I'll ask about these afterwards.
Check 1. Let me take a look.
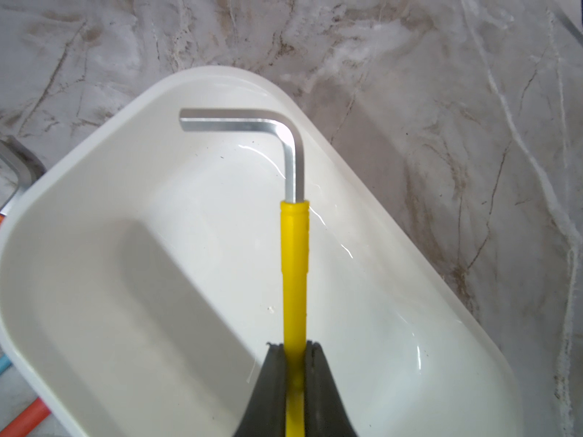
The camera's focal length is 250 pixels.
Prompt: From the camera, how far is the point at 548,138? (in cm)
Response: 19.0 centimetres

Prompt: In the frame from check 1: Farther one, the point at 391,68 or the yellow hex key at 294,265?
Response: the point at 391,68

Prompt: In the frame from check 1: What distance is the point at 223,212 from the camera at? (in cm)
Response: 17.6 centimetres

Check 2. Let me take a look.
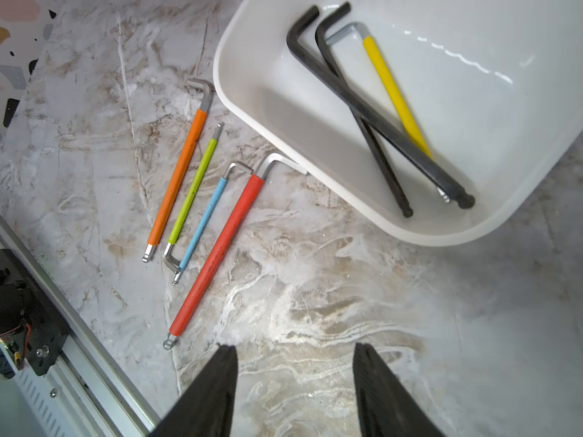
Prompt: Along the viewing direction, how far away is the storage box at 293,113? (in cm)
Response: 25.1 centimetres

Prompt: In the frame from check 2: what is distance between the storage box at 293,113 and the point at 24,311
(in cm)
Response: 43.6 centimetres

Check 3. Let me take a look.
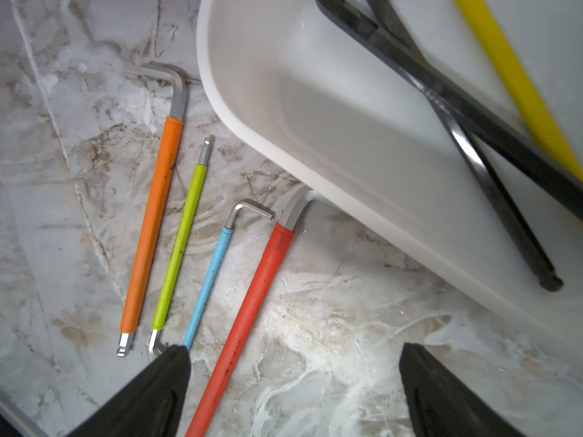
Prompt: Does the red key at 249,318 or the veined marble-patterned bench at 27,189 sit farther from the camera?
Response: the veined marble-patterned bench

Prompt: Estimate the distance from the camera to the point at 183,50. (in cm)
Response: 18.4 centimetres

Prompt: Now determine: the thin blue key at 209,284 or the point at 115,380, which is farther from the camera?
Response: the point at 115,380

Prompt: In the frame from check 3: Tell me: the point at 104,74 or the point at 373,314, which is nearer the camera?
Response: the point at 373,314

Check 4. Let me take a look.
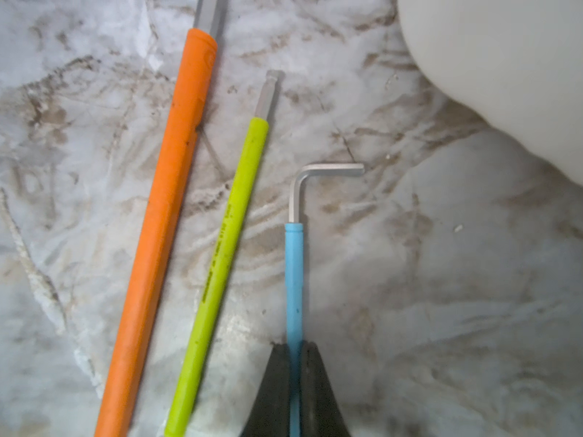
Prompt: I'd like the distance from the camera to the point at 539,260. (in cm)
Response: 8.8 centimetres

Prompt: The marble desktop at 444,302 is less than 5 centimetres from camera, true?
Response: no

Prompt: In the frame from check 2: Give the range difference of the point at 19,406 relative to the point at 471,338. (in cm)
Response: 16.3 centimetres

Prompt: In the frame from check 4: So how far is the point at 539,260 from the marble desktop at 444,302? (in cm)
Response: 3.7 centimetres

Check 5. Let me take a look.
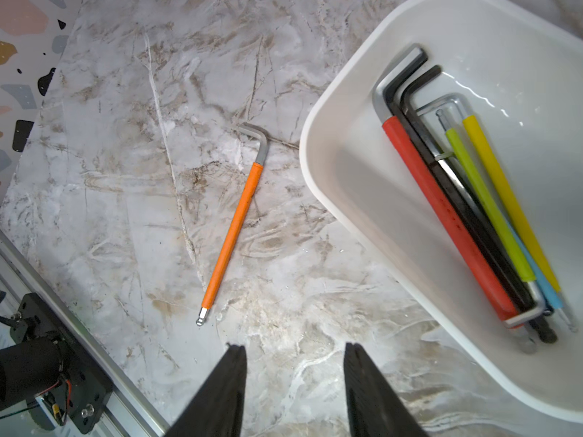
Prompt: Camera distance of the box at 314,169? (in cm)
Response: 19.1 centimetres

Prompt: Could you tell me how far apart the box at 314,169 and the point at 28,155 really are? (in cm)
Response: 49.6 centimetres

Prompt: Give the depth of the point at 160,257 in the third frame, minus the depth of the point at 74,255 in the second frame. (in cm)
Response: -15.3 centimetres

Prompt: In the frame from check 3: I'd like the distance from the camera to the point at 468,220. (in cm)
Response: 13.7 centimetres

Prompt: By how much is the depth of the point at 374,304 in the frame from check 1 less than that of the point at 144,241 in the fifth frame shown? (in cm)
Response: 14.1 centimetres

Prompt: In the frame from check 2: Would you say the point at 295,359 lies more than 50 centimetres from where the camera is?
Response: no

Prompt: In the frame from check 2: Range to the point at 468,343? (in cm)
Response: 18.3 centimetres

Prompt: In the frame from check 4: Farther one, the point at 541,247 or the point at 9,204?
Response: the point at 9,204

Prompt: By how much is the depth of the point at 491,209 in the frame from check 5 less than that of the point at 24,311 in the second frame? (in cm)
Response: 15.6 centimetres

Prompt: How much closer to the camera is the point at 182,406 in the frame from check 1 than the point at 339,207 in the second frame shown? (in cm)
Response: 5.7 centimetres

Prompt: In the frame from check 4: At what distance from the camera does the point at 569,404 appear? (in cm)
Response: 8.7 centimetres

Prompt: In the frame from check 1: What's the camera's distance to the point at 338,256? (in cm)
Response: 17.5 centimetres

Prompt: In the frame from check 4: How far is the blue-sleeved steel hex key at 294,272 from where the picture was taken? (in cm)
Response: 9.4 centimetres

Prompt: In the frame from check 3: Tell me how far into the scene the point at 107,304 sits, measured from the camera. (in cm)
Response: 21.0 centimetres

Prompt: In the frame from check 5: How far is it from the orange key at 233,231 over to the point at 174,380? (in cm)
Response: 18.0 centimetres

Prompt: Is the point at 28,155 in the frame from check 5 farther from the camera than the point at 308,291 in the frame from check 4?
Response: yes

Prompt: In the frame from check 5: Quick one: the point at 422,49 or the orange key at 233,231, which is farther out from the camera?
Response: the orange key at 233,231

